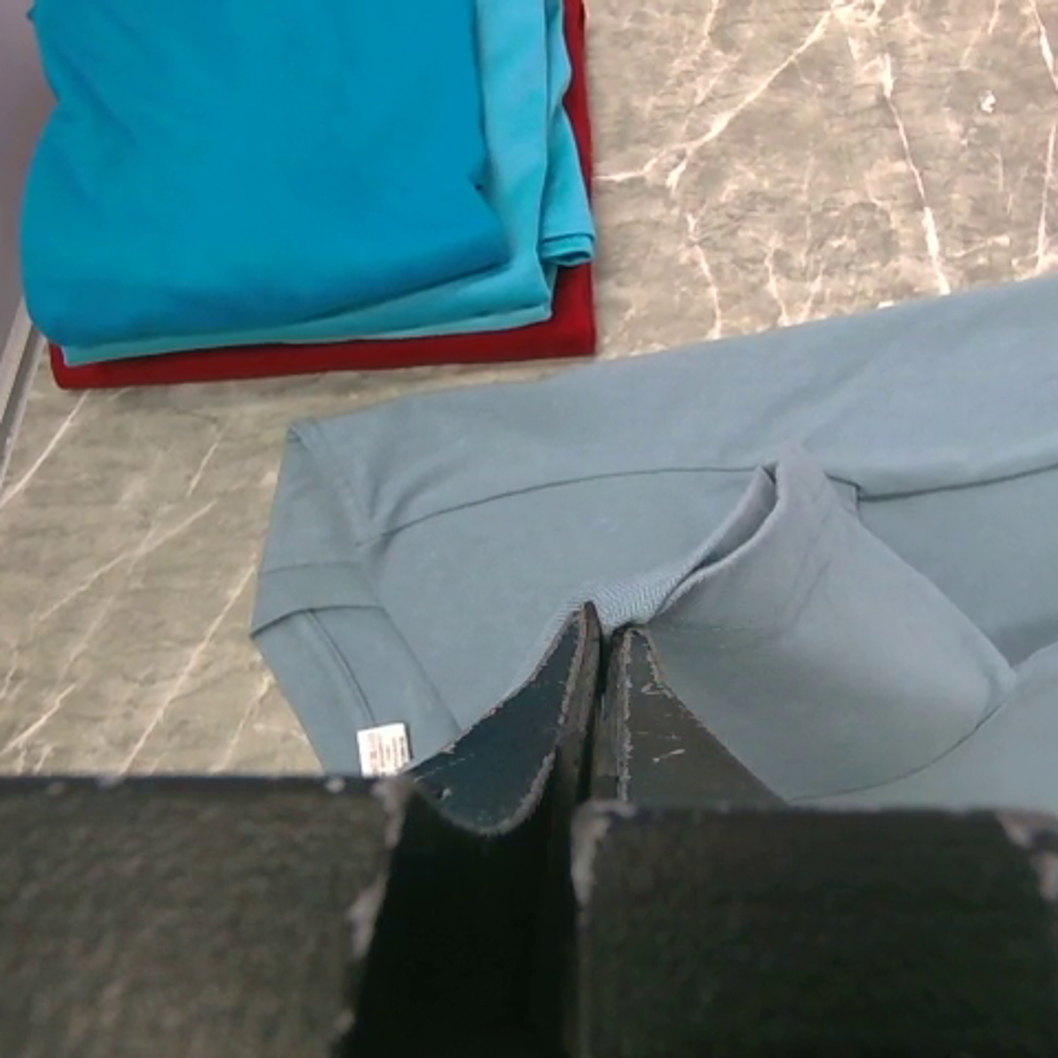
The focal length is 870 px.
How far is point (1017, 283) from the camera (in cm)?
45.6
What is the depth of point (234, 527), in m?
0.410
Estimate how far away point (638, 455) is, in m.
0.419
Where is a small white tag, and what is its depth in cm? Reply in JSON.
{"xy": [382, 748], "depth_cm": 37.0}
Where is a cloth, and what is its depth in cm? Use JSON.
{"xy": [241, 164], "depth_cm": 37.5}
